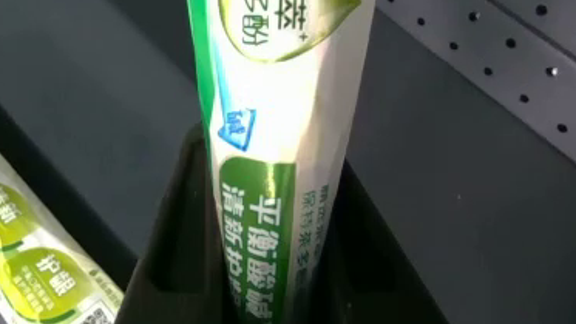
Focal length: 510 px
The depth of point [538, 162] is 293 millimeters.
Of point [457, 107] and point [59, 243], the shallower in depth is point [59, 243].
Relative to the camera, point [504, 229] sits at a depth of 270 millimeters.
Out of point [385, 141] and point [74, 219], closest to the camera is point [74, 219].
Point [513, 114] is at a depth of 306 millimeters.
The 3D distance between point [504, 229] and point [74, 219] comes to 214 millimeters.
